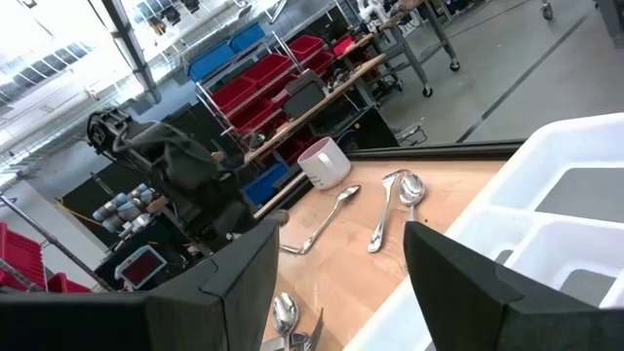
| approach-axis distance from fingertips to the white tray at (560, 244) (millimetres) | 107 |
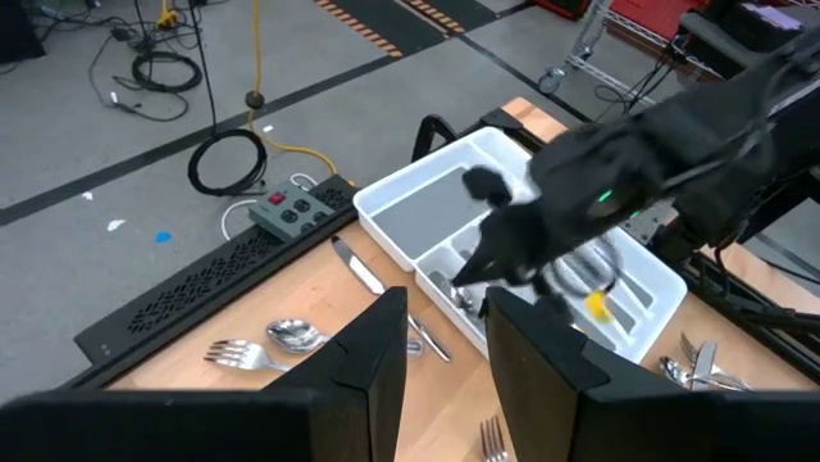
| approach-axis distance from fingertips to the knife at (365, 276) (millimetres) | 386 |
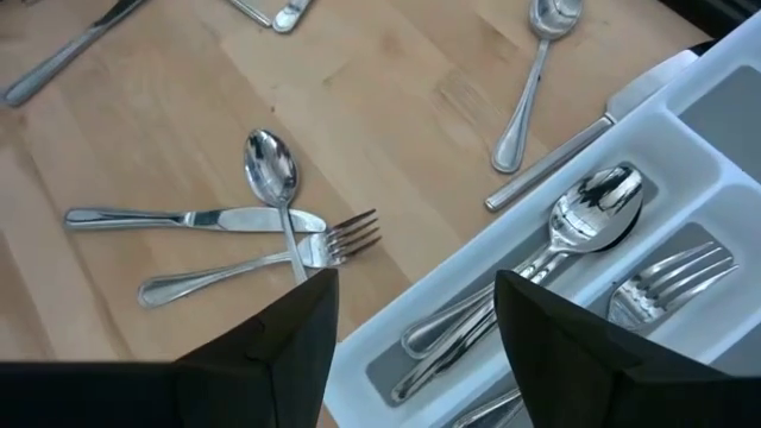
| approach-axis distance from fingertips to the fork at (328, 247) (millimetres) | 156 |
